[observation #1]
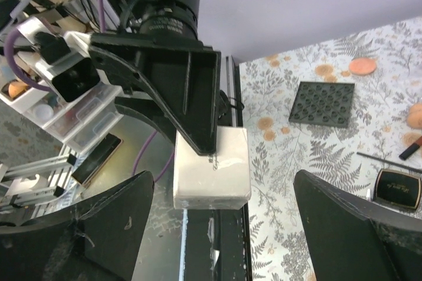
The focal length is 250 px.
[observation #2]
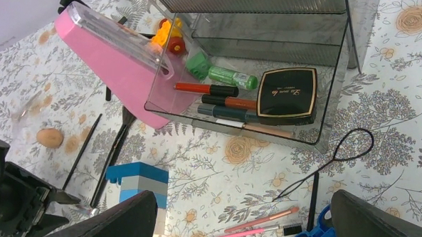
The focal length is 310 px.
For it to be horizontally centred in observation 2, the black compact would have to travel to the left.
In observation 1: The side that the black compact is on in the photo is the right.
